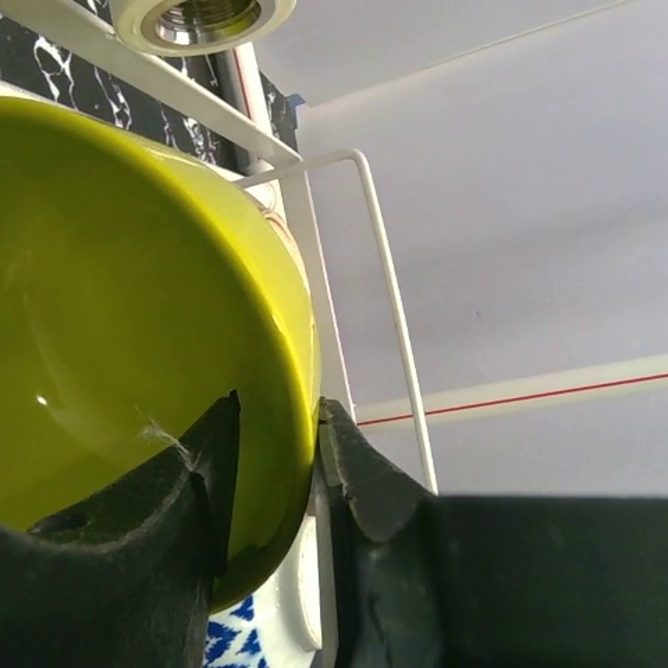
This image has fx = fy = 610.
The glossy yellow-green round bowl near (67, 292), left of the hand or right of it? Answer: left
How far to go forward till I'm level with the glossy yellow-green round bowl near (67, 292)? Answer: 3.2 centimetres
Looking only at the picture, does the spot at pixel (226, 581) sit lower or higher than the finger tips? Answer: lower
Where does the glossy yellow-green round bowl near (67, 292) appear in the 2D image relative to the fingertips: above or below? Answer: above
